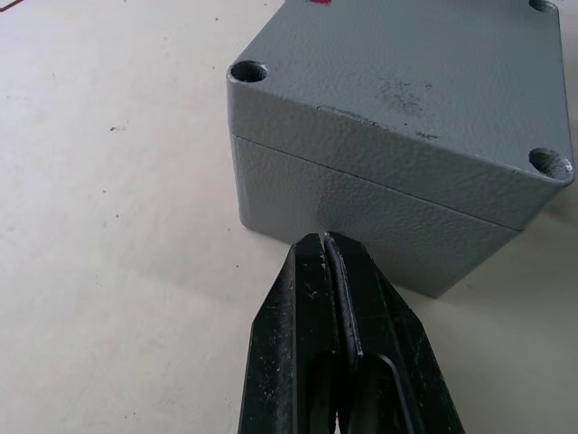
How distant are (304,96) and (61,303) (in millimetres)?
88

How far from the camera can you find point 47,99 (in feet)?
0.468

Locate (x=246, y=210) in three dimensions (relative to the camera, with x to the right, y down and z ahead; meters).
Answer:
(-0.013, -0.002, 0.107)

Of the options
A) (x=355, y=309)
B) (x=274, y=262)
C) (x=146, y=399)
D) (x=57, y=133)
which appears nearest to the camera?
(x=355, y=309)

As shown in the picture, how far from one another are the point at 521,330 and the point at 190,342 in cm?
9.3

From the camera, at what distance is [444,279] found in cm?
9.6

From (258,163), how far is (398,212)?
1.36 inches

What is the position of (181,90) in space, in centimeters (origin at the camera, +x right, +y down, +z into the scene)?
(-4.6, -5.3, 15.1)

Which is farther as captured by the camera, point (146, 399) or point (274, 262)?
point (274, 262)

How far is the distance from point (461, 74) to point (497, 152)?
2.6cm

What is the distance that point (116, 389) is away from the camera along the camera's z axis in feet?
0.292

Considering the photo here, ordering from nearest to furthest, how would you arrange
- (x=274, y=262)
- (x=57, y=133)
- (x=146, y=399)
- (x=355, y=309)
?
(x=355, y=309) < (x=146, y=399) < (x=274, y=262) < (x=57, y=133)

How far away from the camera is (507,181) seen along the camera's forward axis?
0.065m

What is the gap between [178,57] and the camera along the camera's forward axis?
16.4 cm

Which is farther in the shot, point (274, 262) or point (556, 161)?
point (274, 262)

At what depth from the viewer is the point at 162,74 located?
156 millimetres

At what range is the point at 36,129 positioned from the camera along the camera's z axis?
0.437 feet

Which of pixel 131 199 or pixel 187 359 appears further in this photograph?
pixel 131 199

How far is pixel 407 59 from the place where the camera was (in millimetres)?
79

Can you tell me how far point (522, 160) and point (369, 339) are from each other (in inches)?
1.68

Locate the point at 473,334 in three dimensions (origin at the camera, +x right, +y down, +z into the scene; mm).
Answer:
(52, 33, 99)

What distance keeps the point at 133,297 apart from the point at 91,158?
2.28 inches

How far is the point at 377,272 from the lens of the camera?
0.076 metres
